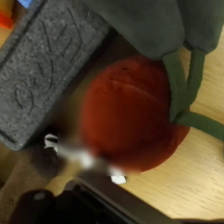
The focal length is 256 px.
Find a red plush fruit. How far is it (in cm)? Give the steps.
Pixel: (129, 115)
Edges: (80, 137), (170, 99)
Apparent span = sqrt((170 - 80)^2 + (137 - 99)^2) = 98 px
Actual span: about 5.8 cm
Distance from the camera = focal length * actual span / apparent span = 256 * 5.8 / 98 = 15.2 cm
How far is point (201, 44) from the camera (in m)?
0.152
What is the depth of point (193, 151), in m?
0.223
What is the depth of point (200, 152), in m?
0.222
